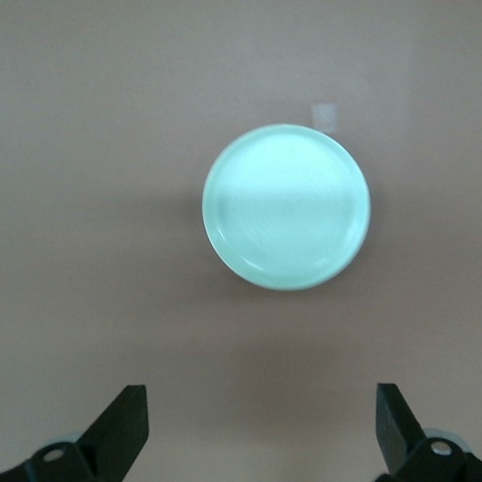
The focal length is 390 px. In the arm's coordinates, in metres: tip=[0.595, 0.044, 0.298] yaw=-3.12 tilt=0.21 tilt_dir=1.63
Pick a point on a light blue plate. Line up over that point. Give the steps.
Light blue plate: pixel (286, 198)
Spot straight below the gripper: (274, 223)
Offset right in the image ≈ 0.015 m
Offset up in the image ≈ 0.029 m
Image right, in the arm's axes = (cos(yaw), sin(yaw)) = (cos(-3.12), sin(-3.12)) = (-1.000, -0.022)
Image up, in the arm's axes = (-sin(yaw), cos(yaw)) = (0.022, -1.000)
Move = offset right × image right + offset up × image up = 0.015 × (-1.000, -0.022) + 0.029 × (0.022, -1.000) = (-0.014, -0.029) m
Goal = tip + move = (0.595, 0.044) + (-0.014, -0.029) = (0.581, 0.015) m
Distance to move = √((-0.014)² + (-0.029)²) = 0.032 m
Lined up before the move (within 0.02 m)? 0.032 ≥ 0.02, so no
